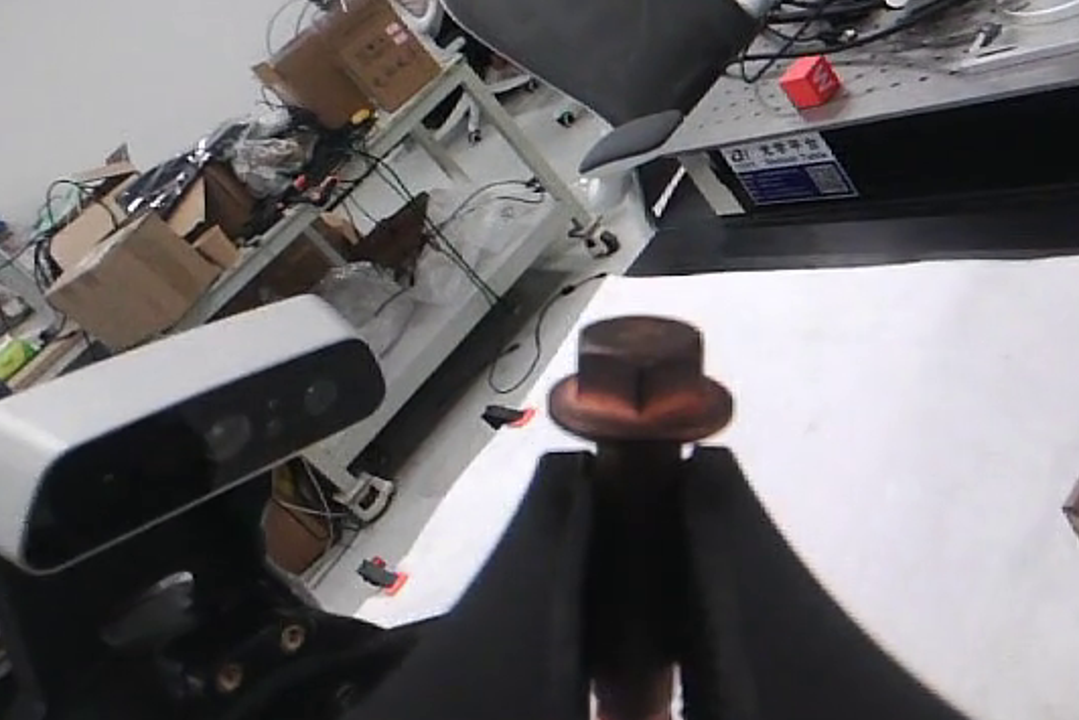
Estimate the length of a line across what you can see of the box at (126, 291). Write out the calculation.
True span ≈ 28.9 cm
Opposite edges: (89, 334), (176, 234)
Span in pixels = sqrt((176 - 89)^2 + (334 - 234)^2) = 133 px
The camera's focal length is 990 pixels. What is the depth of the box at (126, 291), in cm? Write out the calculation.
Depth = focal length * true span / span in pixels = 990 * 28.9 / 133 = 215.1 cm
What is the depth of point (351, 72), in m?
2.377
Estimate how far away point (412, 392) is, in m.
2.677
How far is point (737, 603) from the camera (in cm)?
8.6
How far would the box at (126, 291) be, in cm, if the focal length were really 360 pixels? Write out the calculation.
Depth = focal length * true span / span in pixels = 360 * 28.9 / 133 = 78.2 cm
